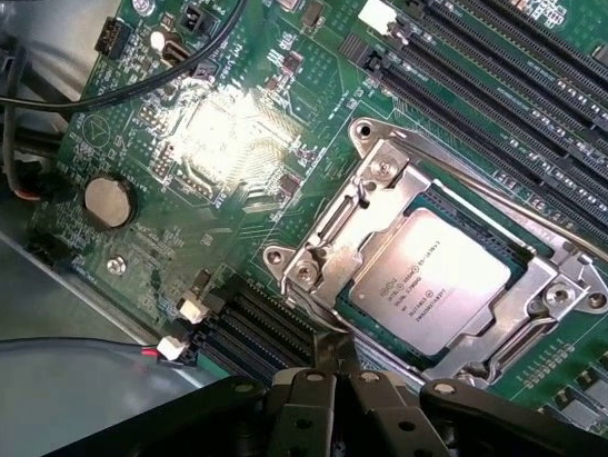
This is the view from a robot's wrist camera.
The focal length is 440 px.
further back: the cpu @ (432, 284) or point (507, 419):
cpu @ (432, 284)
deeper of point (486, 418) and point (535, 351):
point (535, 351)
measured depth of point (285, 10) (centimetres):
14.1
